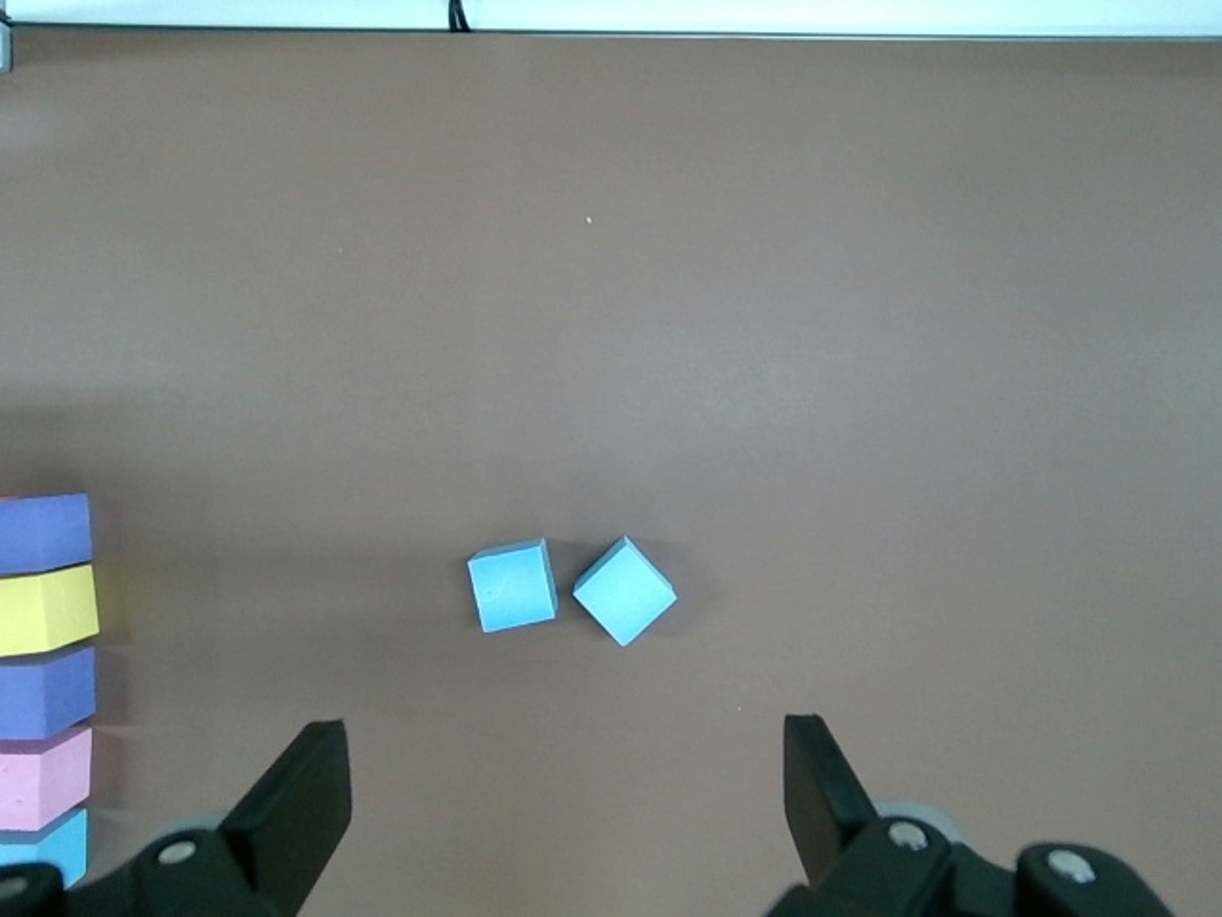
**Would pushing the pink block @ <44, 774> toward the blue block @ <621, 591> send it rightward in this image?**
yes

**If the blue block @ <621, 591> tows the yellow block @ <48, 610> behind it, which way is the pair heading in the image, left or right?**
right

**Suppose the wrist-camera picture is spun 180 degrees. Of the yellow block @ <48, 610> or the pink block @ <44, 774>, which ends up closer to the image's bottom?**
the yellow block

